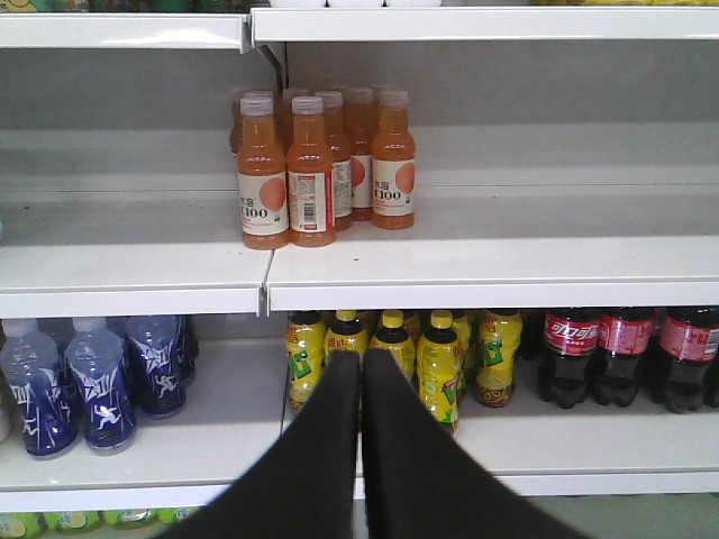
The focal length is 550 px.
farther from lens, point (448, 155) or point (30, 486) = Point (448, 155)
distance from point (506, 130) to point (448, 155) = 10.3 centimeters
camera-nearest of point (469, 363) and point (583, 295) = Point (583, 295)
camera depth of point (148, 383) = 86.6 centimeters
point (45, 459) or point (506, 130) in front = Point (45, 459)
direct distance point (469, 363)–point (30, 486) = 65.8 centimeters
